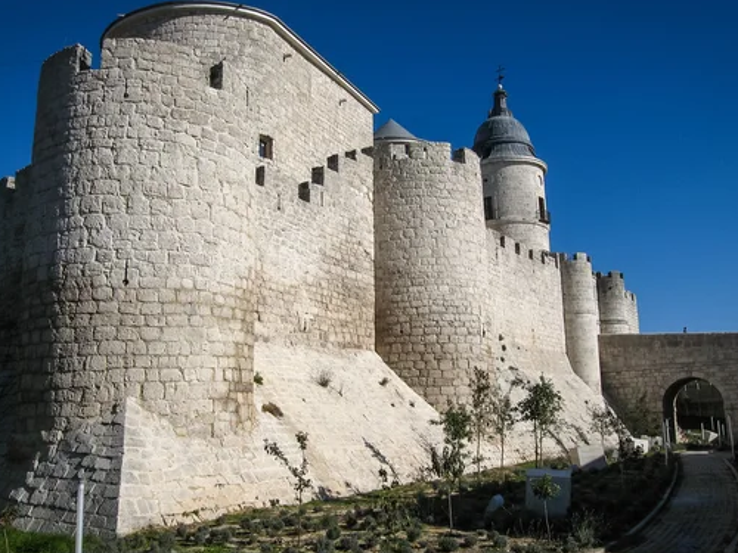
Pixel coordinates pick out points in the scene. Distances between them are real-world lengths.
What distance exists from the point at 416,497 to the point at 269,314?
5285 millimetres

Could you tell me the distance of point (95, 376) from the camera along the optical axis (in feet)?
33.5

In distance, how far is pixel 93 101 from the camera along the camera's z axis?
11212 mm

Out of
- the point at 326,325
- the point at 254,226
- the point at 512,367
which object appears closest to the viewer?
the point at 254,226

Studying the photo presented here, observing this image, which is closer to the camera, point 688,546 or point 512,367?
point 688,546

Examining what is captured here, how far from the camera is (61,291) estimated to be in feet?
34.8

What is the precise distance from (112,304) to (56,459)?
2288mm

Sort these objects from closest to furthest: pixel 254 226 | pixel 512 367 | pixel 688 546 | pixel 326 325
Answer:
1. pixel 688 546
2. pixel 254 226
3. pixel 326 325
4. pixel 512 367

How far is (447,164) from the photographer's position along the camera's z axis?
2090 cm

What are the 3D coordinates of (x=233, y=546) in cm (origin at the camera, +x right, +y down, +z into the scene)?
(-167, 334, 884)

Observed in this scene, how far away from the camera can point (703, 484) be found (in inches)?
650

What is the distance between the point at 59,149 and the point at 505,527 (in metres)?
9.08

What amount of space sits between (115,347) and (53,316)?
1140 millimetres

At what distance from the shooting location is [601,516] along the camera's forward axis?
1103cm

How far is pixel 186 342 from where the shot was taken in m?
10.6

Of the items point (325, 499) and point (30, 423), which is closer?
point (30, 423)

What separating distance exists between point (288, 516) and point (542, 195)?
28.0 m

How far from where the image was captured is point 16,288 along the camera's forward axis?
1669cm

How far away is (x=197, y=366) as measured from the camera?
1065 centimetres

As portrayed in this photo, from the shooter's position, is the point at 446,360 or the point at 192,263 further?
the point at 446,360

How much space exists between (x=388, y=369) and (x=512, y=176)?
18580 millimetres

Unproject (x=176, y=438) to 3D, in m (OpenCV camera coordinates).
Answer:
(-2.75, 2.31, 10.17)

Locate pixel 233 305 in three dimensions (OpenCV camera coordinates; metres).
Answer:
(-2.15, 0.47, 11.40)
